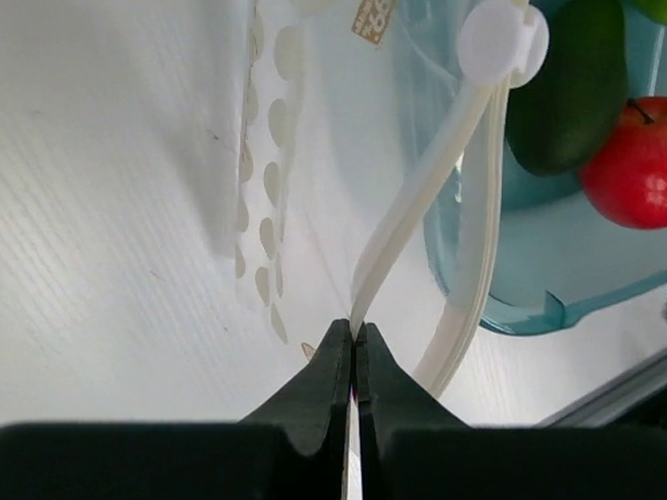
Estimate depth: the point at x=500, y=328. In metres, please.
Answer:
0.257
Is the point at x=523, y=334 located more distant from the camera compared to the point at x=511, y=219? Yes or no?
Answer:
no
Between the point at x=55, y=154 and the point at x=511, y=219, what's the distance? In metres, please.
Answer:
0.264
